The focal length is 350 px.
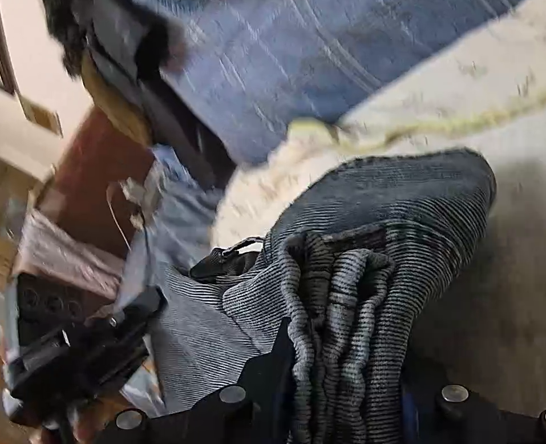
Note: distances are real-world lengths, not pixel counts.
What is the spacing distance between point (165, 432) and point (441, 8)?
30.0 centimetres

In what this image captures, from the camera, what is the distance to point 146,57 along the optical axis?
1.516 ft

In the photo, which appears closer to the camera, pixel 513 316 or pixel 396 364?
pixel 396 364

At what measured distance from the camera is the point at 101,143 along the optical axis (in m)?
1.042

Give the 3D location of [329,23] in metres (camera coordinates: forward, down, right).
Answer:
(0.292, -0.188, 0.045)

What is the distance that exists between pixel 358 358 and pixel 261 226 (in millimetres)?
423

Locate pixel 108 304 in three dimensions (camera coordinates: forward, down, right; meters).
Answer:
(0.995, 0.246, -0.522)

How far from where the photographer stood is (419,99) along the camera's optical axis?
263 mm

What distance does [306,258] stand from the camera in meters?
0.112

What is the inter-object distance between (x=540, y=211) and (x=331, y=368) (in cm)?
12.9

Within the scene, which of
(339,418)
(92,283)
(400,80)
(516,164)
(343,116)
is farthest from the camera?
(92,283)

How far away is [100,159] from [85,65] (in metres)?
0.474

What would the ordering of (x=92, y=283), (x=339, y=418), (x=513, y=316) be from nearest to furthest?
(x=339, y=418) < (x=513, y=316) < (x=92, y=283)

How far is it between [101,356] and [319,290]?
202 mm

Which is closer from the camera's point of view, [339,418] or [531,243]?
[339,418]

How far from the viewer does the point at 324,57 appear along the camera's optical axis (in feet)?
1.071

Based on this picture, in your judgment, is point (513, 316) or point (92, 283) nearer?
point (513, 316)

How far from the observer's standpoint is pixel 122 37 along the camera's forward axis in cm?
44.4

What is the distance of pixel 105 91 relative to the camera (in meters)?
0.611

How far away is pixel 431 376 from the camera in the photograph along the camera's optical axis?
0.264 feet

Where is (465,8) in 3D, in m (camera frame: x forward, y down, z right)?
(0.200, -0.165, 0.135)

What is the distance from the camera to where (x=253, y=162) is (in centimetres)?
54.5

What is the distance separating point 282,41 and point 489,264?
0.309 meters
